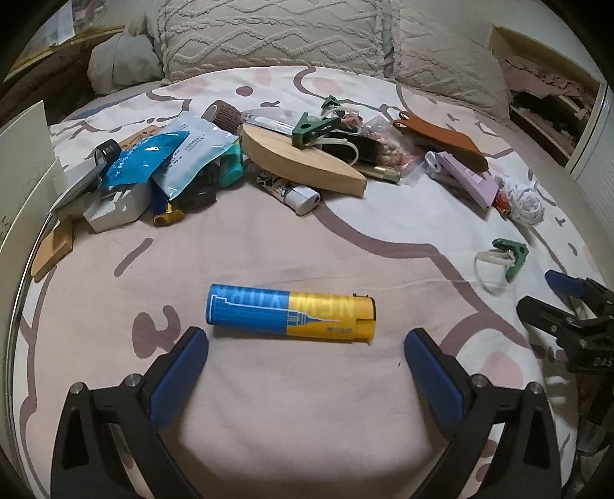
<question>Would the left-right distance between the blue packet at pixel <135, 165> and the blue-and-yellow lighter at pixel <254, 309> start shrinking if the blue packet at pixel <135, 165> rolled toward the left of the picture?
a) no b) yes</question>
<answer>a) no</answer>
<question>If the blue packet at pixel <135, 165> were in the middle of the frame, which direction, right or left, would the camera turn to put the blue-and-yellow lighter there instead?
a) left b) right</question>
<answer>b) right</answer>
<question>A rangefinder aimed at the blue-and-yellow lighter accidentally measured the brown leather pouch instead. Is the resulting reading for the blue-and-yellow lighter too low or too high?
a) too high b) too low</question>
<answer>a) too high</answer>
